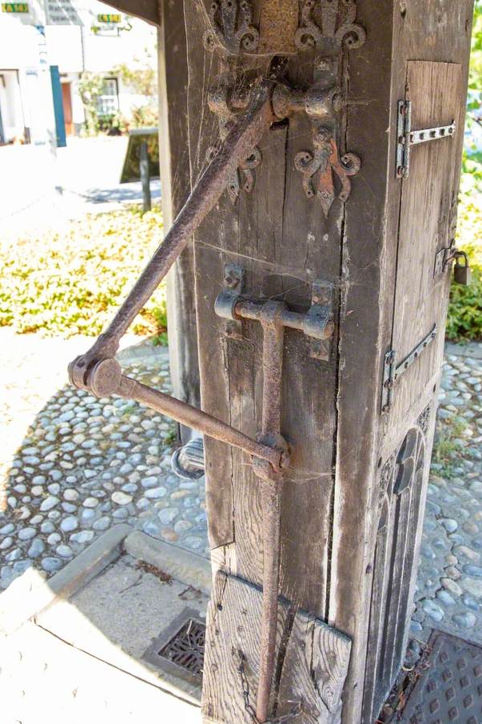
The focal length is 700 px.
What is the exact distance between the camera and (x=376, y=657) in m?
2.44

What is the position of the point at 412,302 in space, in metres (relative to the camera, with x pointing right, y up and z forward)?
(0.50, 0.18, 2.05)

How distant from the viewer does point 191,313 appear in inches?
172

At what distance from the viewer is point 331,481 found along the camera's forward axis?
2.04 metres

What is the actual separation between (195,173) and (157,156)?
34.1 ft

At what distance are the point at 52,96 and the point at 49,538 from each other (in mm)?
8791

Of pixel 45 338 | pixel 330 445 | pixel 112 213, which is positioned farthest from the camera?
pixel 112 213

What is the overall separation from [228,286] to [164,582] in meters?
2.06

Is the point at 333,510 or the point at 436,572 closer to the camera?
the point at 333,510

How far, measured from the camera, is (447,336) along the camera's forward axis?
20.7ft

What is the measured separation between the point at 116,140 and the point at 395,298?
21627 mm

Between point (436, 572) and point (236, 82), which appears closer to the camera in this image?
point (236, 82)

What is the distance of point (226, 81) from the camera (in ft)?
5.81

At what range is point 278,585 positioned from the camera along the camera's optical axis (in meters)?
2.22

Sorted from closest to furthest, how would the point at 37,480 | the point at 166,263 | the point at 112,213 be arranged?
the point at 166,263, the point at 37,480, the point at 112,213

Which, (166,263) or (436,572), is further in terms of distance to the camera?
(436,572)

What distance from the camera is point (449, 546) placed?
12.4 feet

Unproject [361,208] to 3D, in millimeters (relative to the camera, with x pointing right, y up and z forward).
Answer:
(298, 379, 1705)

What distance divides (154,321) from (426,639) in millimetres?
4186

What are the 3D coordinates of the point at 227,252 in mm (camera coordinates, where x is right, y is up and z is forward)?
(-39, 313, 1984)

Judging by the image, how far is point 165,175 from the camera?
4.18 m

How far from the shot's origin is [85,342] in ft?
21.5

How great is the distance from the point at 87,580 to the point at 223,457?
1691mm
